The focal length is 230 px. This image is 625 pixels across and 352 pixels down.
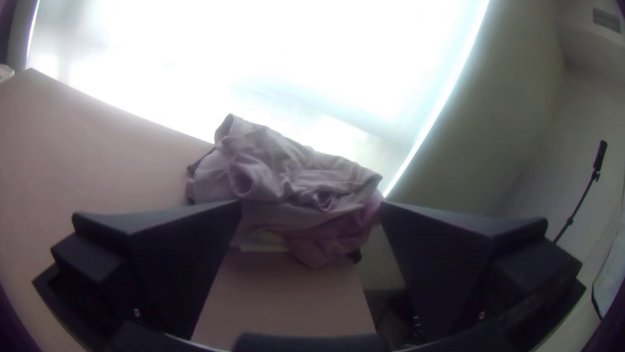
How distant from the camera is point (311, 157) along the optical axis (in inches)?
16.97

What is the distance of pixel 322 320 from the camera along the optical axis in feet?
0.873

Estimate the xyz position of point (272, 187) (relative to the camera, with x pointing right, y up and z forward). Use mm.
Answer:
(-49, -15, 277)

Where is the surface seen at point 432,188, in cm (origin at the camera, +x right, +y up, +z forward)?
(50.5, -6.6, 85.8)

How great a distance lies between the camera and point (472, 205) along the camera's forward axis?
0.972 meters

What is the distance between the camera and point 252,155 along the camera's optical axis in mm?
293

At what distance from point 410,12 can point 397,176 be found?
0.571m

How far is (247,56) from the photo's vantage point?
1.703 ft

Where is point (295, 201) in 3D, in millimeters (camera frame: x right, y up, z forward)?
(-23, -35, 307)

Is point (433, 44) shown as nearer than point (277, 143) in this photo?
No

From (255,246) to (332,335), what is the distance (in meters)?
0.170

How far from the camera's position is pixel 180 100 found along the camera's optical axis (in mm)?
546

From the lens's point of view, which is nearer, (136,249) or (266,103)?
(136,249)

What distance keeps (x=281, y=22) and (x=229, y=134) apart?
0.381 meters

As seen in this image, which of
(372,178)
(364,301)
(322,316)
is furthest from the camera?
(372,178)

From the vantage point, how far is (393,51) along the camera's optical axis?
553 millimetres

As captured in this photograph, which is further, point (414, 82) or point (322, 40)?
point (414, 82)

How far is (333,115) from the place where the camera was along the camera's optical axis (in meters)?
0.642

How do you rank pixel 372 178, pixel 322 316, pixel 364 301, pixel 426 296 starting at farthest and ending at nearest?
pixel 372 178 → pixel 364 301 → pixel 322 316 → pixel 426 296

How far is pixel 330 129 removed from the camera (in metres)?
0.663

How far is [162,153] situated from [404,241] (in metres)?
0.456

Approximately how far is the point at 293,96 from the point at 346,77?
16.0 cm

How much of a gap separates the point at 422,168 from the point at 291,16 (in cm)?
69.1
